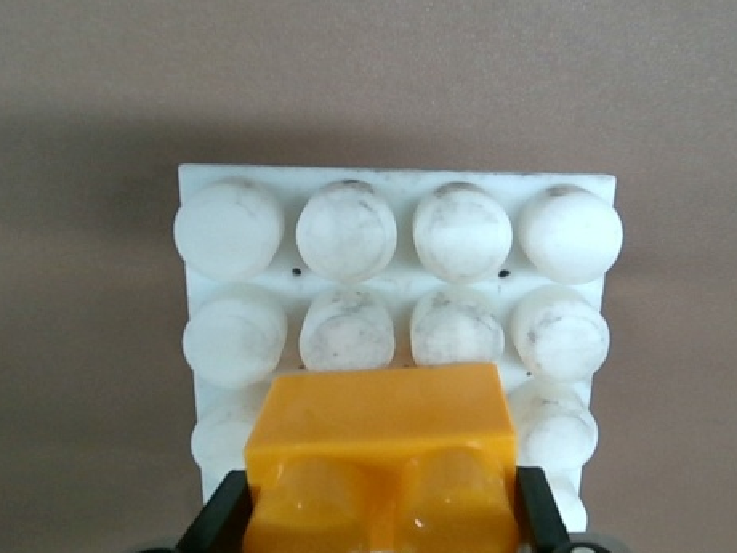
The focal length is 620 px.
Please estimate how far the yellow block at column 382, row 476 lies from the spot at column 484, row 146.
9.9 cm
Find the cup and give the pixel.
No cup in view, so I can't say.
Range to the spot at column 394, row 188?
17.1 cm
